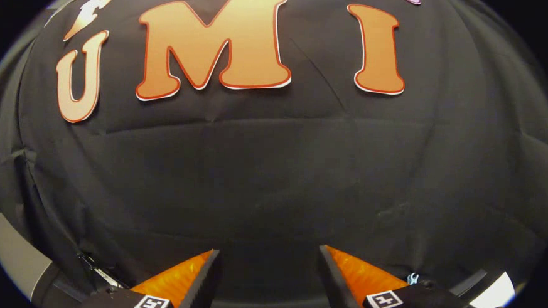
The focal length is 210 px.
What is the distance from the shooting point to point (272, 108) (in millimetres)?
437

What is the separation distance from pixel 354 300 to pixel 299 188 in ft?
1.40

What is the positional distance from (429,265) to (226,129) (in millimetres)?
1204

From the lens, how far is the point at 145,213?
504 mm

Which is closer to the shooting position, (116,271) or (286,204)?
(286,204)

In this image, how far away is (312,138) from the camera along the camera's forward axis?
1.514ft

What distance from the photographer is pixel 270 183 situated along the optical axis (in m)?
0.48

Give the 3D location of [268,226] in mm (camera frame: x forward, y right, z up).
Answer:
(520, -13, -221)

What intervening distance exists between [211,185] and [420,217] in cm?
71.8

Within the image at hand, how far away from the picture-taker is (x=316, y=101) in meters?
0.44

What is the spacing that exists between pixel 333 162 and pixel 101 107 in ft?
2.13

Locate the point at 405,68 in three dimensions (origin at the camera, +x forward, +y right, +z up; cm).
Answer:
(42.5, 35.0, 27.3)

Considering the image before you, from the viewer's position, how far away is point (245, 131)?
44.7cm

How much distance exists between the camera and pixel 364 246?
1.911ft

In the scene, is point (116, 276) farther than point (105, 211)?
Yes

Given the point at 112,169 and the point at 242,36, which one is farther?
the point at 112,169

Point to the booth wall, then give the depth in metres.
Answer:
(270, 188), 0.488 metres

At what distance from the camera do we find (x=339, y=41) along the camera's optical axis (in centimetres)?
40.3
